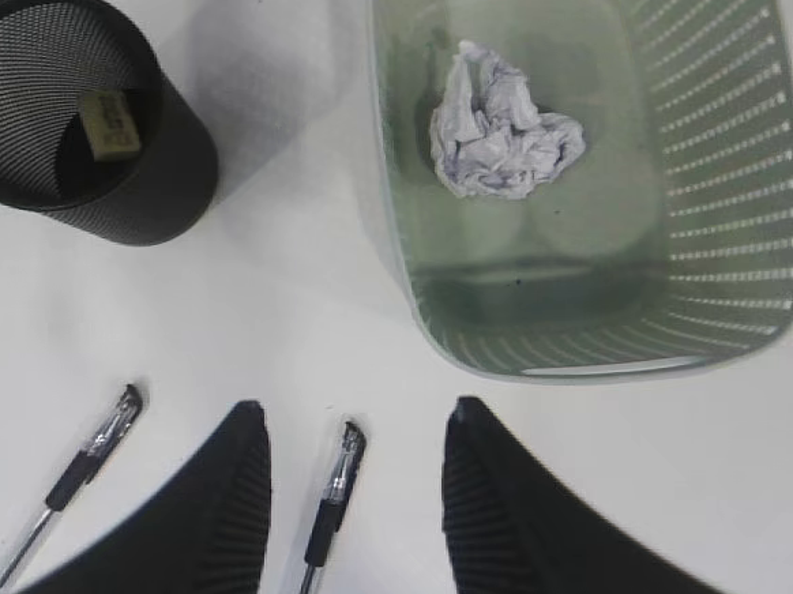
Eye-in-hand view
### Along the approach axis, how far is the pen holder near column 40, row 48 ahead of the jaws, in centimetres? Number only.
19.1

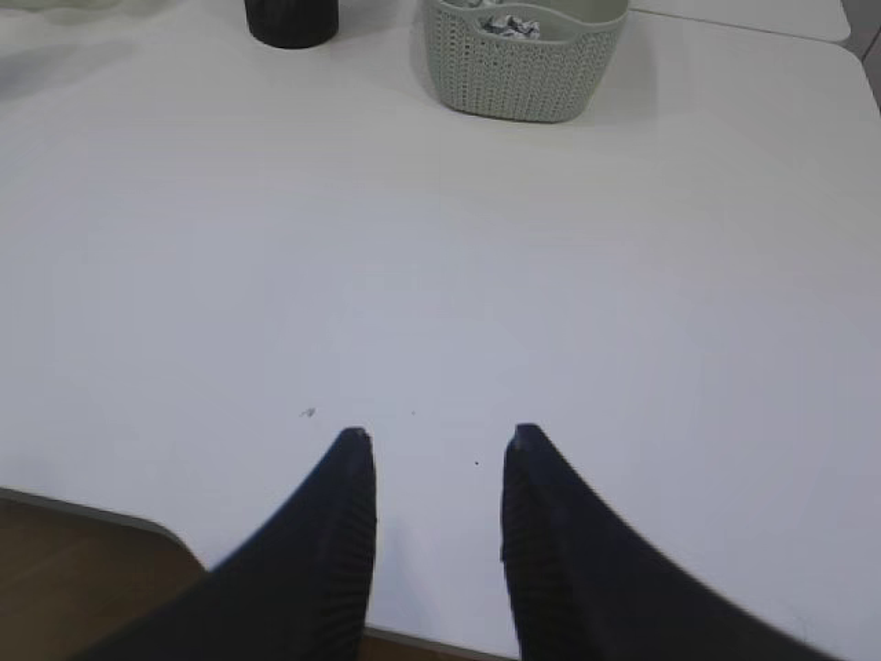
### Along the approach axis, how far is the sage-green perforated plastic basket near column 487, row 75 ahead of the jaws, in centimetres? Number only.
42.5

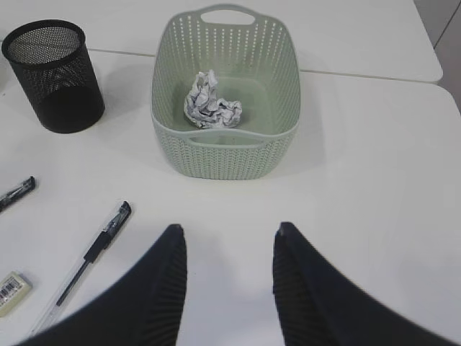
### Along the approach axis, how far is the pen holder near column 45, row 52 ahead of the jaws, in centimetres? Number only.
34.7

